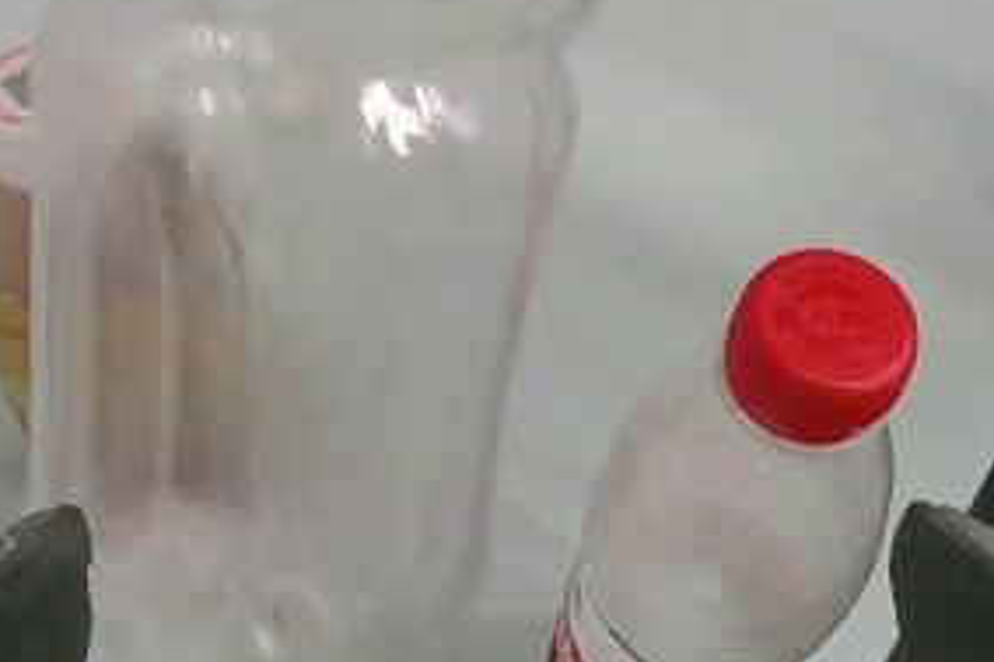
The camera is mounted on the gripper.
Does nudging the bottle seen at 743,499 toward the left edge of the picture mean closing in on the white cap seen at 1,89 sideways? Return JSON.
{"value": "yes"}
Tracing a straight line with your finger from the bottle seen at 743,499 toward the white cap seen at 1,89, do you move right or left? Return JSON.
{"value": "left"}
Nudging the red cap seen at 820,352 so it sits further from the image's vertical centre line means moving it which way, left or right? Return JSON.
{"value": "right"}
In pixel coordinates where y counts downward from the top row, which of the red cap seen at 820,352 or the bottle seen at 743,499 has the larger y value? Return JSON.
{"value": "the bottle"}
